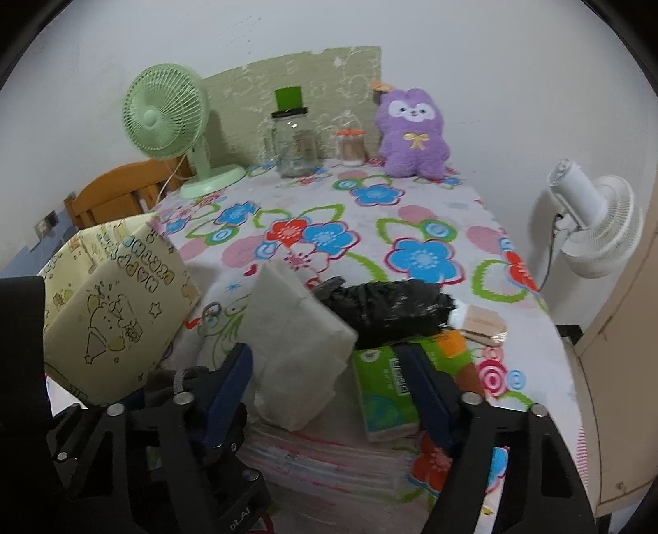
[INFO] nearest pick (point (172, 297), point (335, 116)): point (172, 297)
[INFO] range to point (128, 184) (centimetres): 64.8
[INFO] depth to point (126, 405) (centimetres): 11.1
[INFO] range point (128, 184) to point (270, 225) (centimetres): 76.0
